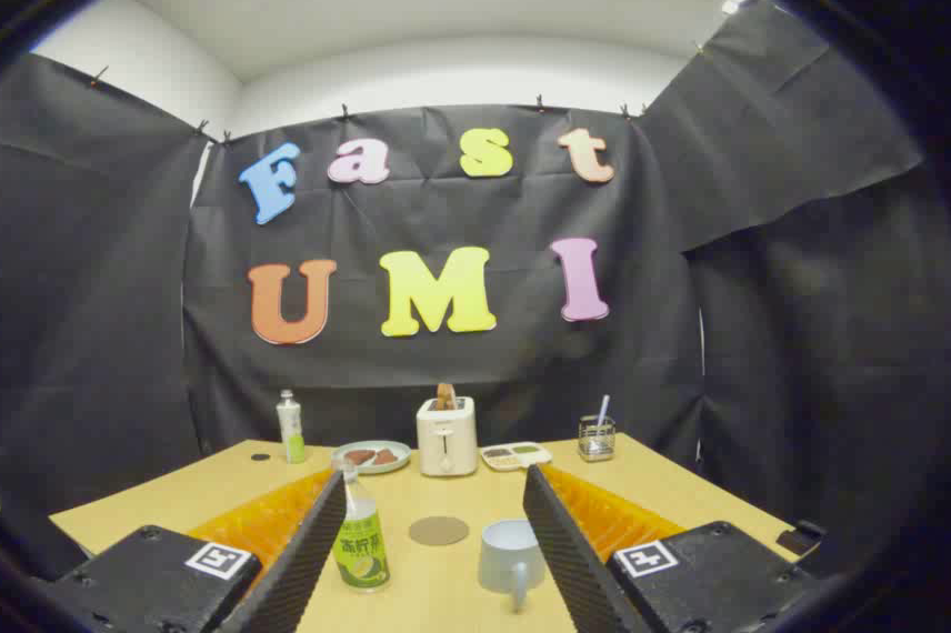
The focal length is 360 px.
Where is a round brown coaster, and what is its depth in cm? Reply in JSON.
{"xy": [439, 530], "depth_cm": 46.2}
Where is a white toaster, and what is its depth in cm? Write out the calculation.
Pixel: (447, 435)
Opposite edges: (418, 438), (475, 435)
Apparent size = sqrt((475 - 418)^2 + (438 - 435)^2) = 57 px
Real size ≈ 11.9 cm
Distance from the camera = focal length * real size / apparent size = 360 * 11.9 / 57 = 75.2 cm
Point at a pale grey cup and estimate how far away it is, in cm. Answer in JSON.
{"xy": [511, 558], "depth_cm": 29.2}
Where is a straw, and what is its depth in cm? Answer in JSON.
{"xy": [603, 409], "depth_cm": 76.9}
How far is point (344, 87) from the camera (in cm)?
121.6
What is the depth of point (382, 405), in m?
1.025
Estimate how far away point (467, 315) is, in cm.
105.8
